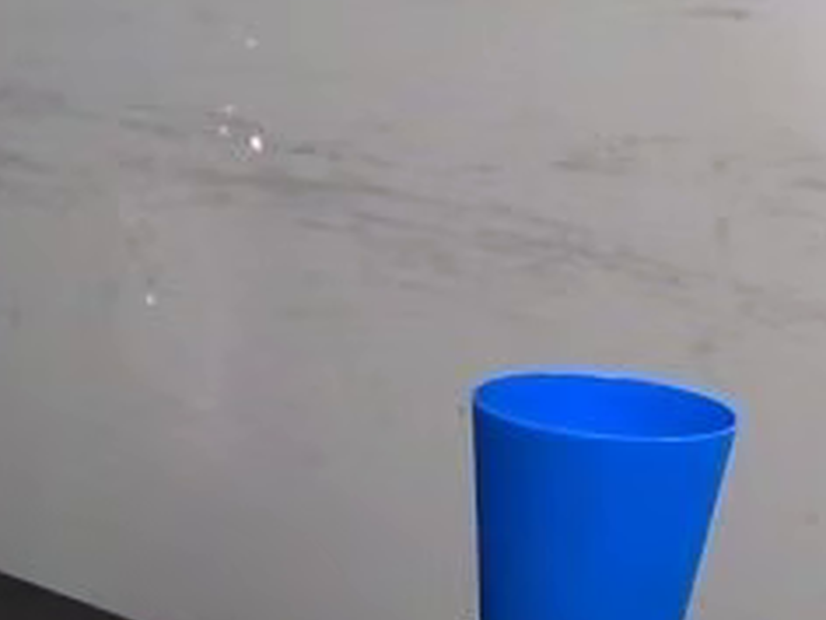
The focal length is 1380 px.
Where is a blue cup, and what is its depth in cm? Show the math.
Position in the image: (596, 460)
Edges: (478, 533), (694, 578)
Size in the image = √((694 - 478)² + (578 - 533)²) = 221 px
Actual size ≈ 5.2 cm
Depth = focal length · actual size / size in the image = 1380 · 5.2 / 221 = 32.5 cm
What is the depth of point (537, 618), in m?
0.324
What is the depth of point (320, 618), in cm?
92.5
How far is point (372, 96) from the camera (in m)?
0.813
